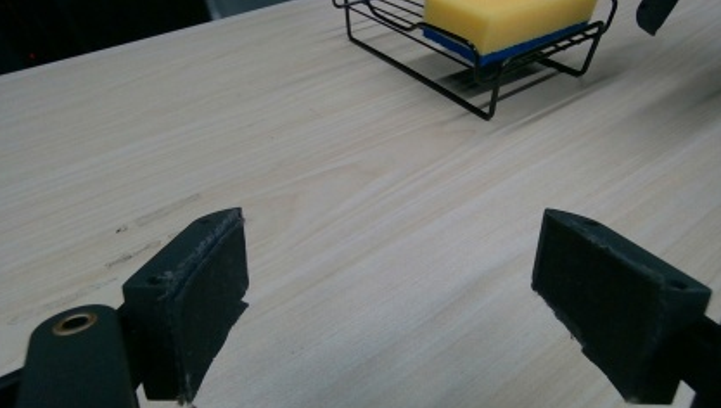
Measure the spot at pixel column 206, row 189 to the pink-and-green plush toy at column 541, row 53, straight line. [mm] No pink-and-green plush toy in this image.
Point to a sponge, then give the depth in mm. column 507, row 18, 245 millimetres
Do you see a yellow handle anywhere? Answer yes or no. No.
